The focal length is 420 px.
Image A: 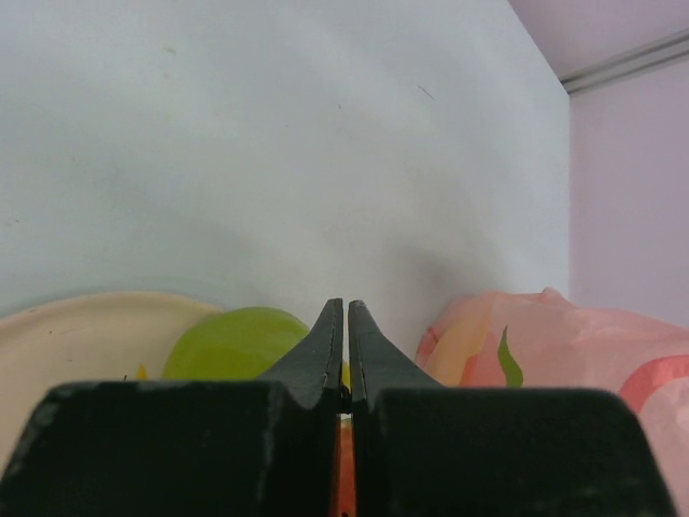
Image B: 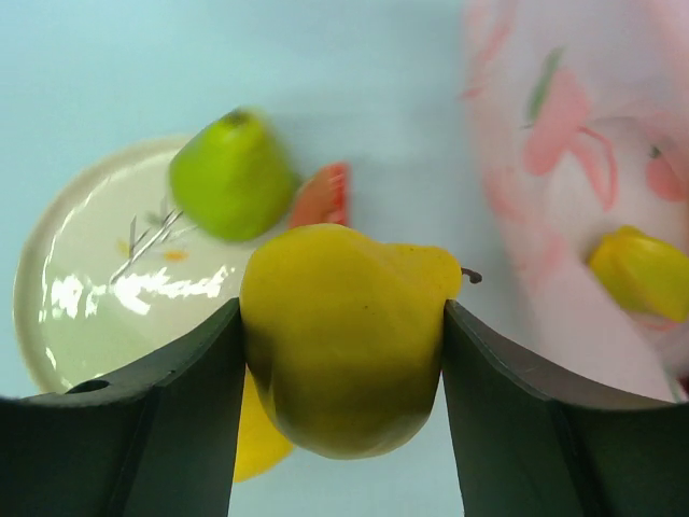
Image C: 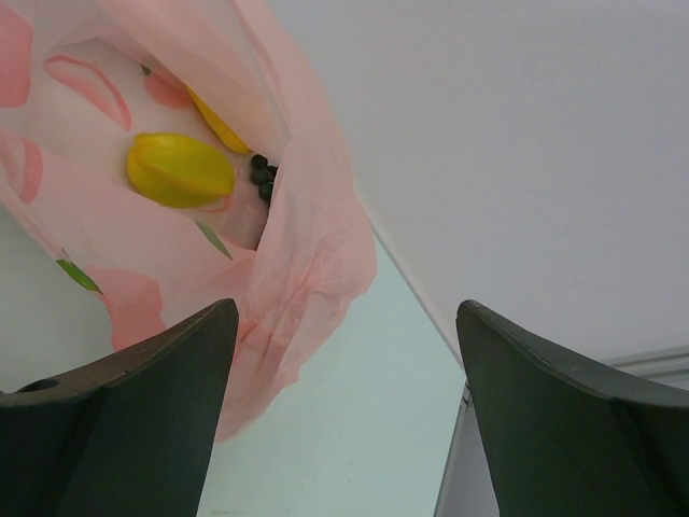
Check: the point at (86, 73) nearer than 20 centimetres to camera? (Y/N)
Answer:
N
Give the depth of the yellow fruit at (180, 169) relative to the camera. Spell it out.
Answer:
thirty-four centimetres
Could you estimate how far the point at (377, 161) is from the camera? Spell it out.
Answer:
fifty-eight centimetres
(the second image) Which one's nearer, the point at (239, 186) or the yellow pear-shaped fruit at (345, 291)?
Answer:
the yellow pear-shaped fruit at (345, 291)
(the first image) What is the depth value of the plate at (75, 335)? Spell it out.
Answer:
eighteen centimetres
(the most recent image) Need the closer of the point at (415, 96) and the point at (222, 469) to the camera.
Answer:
the point at (222, 469)
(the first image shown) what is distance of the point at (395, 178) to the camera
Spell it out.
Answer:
thirty-five centimetres
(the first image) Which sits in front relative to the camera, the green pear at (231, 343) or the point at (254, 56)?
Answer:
the green pear at (231, 343)
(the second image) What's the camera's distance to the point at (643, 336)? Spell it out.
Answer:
thirty-four centimetres
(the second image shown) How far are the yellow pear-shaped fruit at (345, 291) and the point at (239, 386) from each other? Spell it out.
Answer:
five centimetres
